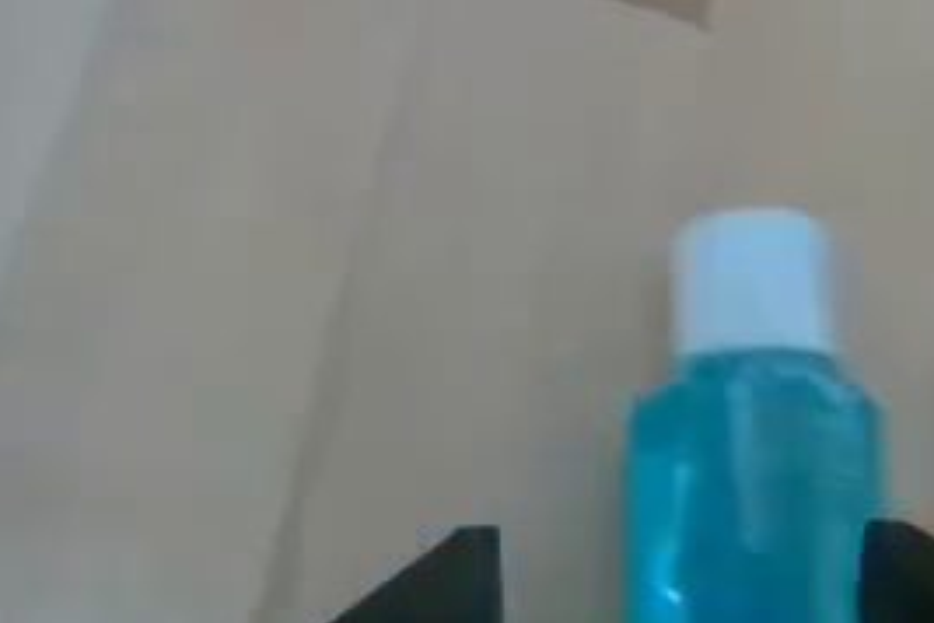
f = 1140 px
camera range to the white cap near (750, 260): 153 mm
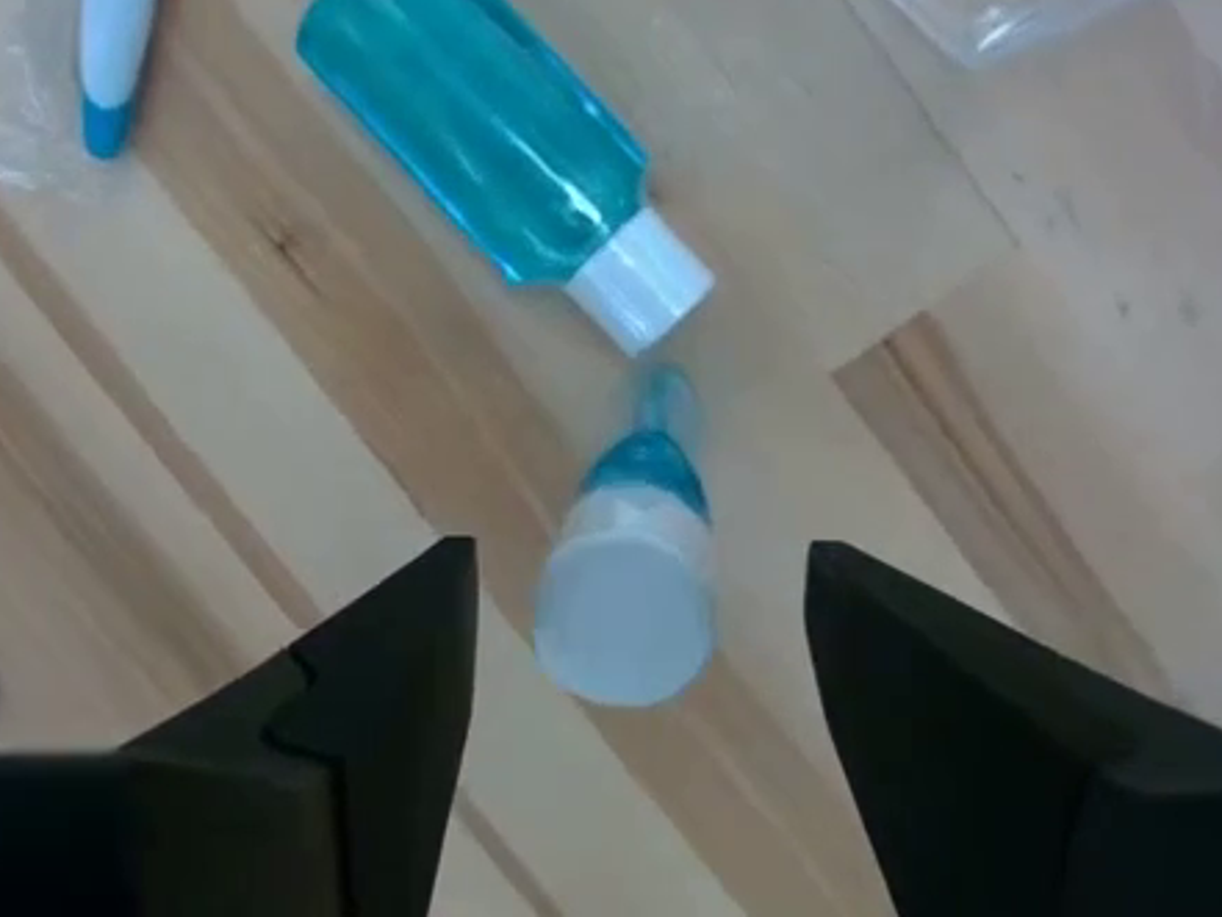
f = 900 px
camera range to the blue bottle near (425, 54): 163 mm
